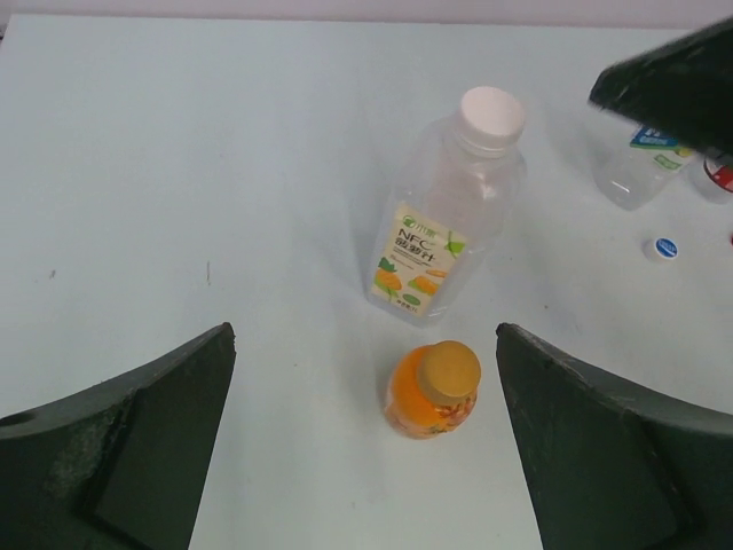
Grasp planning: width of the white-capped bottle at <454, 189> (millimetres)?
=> It measures about 75 mm.
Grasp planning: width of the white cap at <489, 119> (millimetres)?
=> It measures about 37 mm.
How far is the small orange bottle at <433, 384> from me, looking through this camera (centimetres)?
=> Somewhere near 28.8 cm.
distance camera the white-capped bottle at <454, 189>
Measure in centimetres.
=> That's 27.4 cm.
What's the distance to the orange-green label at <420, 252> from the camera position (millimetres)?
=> The camera is 318 mm from the orange-green label at <420, 252>.
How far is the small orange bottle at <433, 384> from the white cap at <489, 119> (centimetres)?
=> Just about 16.3 cm.
